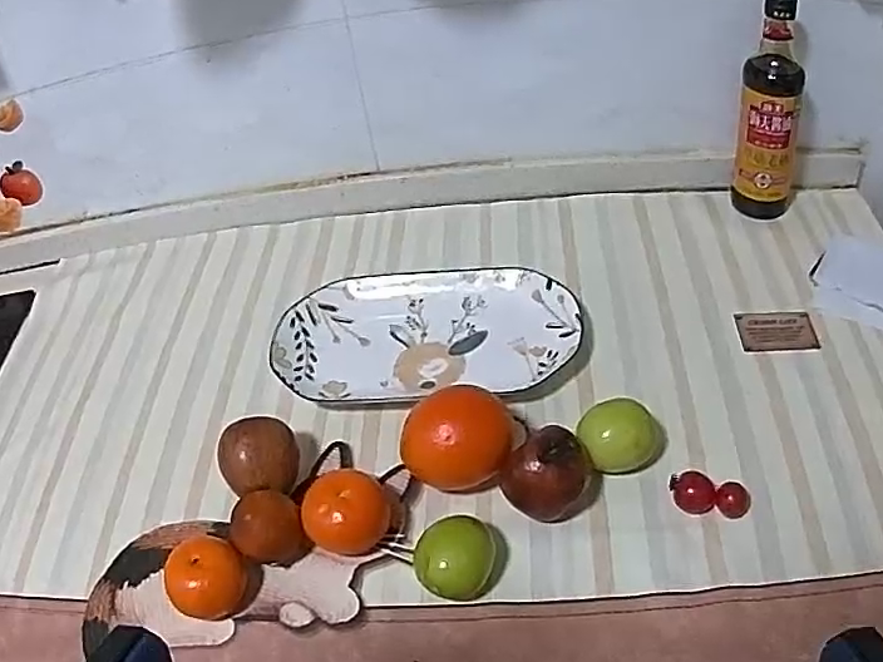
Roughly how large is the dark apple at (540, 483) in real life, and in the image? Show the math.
Physical size ~ 6.3 cm
Edge pixels: (518, 508), (579, 441)
Size in the image = sqrt((579 - 518)**2 + (508 - 441)**2) = 91 px
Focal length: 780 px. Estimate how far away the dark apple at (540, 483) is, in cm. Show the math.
Distance = focal length * physical size / size in the image = 780 * 6.3 / 91 = 54.0 cm
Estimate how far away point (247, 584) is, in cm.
53.3
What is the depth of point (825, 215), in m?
0.779
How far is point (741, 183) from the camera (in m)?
0.760
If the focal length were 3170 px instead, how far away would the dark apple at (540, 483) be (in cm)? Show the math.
Distance = focal length * physical size / size in the image = 3170 * 6.3 / 91 = 219.5 cm
